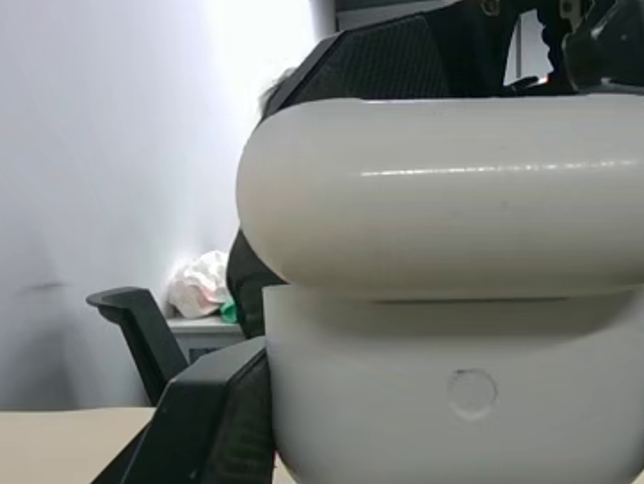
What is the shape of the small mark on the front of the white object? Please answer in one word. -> Circular
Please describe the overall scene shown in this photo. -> A glossy white case with rounded edges fills much of the foreground, close to the camera, with black parts visible around it. Behind it are a pale wall, a black armrest, and a crumpled whitish bag resting on a light grey surface. Part of a light beige surface is visible at the lower left.
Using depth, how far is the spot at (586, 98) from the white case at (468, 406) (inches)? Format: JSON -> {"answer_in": 1.5}
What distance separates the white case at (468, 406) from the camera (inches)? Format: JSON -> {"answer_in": 3.2}
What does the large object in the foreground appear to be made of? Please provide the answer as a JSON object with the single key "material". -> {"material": "plastic"}
